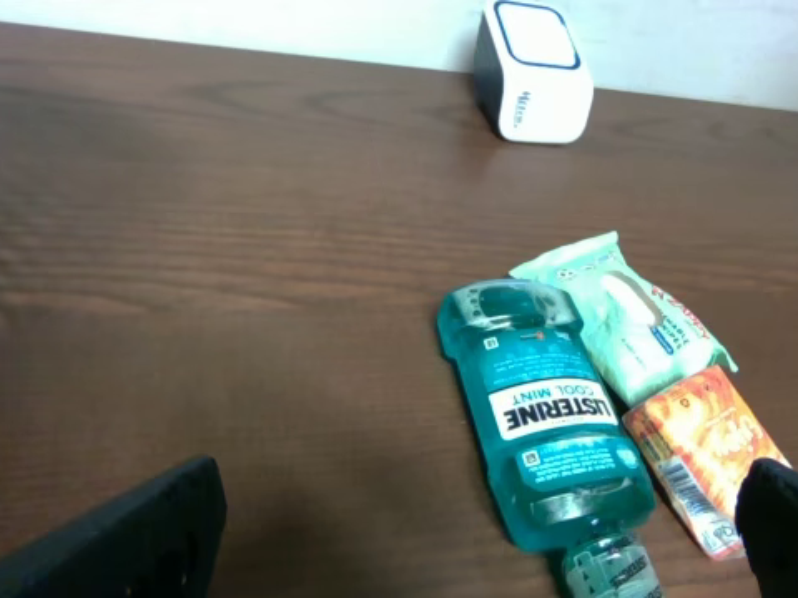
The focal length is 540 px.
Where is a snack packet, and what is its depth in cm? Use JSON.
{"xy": [700, 437], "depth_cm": 23.7}
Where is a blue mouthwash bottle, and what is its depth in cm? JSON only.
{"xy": [567, 474], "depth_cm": 21.2}
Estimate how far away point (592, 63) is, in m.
0.62
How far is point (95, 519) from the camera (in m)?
0.07
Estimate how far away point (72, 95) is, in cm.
39.5
